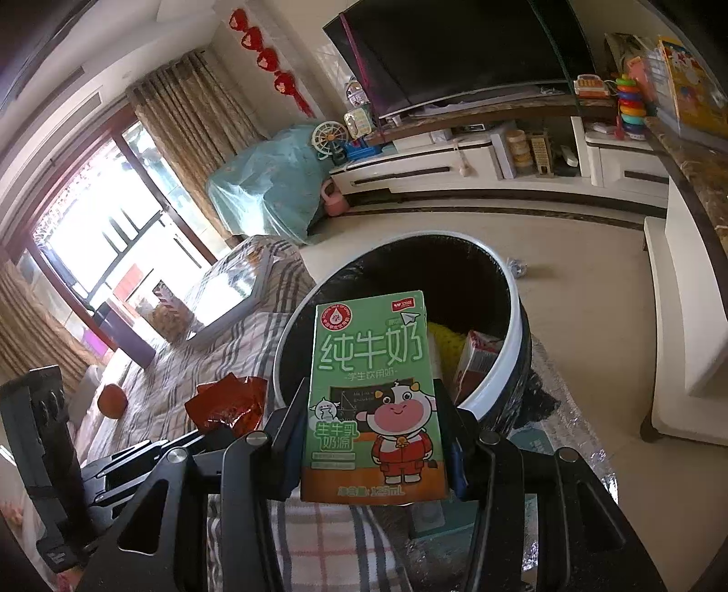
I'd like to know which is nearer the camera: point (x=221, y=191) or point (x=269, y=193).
Point (x=269, y=193) is nearer the lens.
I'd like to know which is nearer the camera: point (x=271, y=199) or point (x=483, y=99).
Point (x=483, y=99) is nearer the lens.
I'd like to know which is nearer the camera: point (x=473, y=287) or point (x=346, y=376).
Point (x=346, y=376) is nearer the lens.
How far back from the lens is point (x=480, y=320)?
It's 9.4 in away.
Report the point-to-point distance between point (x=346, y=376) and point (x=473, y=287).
That's roughly 6.8 in.
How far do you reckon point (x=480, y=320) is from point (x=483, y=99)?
My estimate is 47.1 in.
